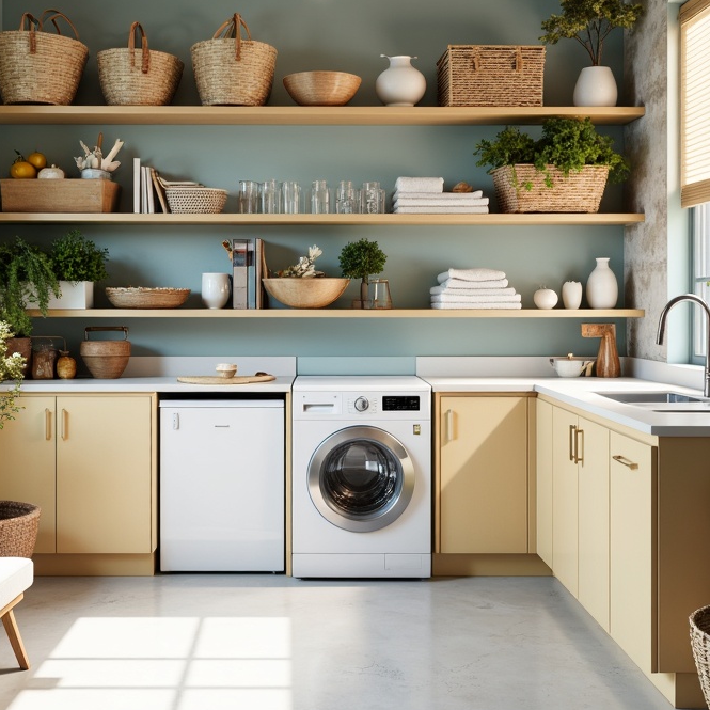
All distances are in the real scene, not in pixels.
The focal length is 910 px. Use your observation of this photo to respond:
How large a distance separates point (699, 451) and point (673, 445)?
8cm

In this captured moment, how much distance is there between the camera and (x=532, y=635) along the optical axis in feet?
11.4

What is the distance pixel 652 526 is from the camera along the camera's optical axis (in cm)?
277

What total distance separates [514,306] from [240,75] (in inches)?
66.7

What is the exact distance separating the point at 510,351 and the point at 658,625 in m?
2.10

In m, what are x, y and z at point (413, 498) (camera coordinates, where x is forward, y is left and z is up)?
(4.09, -0.26, -0.63)

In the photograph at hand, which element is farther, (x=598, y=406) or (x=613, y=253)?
(x=613, y=253)

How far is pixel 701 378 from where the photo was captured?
3.85 metres

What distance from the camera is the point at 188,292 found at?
4.41 metres

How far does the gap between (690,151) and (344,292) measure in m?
1.72

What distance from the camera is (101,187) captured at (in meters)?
4.21

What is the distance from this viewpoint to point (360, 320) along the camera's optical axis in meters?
4.64

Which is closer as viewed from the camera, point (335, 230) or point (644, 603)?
point (644, 603)

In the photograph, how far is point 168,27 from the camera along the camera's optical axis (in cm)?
448

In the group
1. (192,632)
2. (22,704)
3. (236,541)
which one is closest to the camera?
(22,704)

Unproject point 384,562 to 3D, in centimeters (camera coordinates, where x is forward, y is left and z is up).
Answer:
(410, -13, -91)

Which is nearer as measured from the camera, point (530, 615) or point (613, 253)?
point (530, 615)

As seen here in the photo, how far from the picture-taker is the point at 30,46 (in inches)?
158

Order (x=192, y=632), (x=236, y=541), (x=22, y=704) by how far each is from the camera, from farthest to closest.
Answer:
1. (x=236, y=541)
2. (x=192, y=632)
3. (x=22, y=704)

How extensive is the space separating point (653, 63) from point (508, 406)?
1741mm

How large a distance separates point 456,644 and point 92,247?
245 centimetres

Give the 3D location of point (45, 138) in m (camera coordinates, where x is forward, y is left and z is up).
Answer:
(4.50, 1.57, 1.10)

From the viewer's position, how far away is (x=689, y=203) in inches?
160
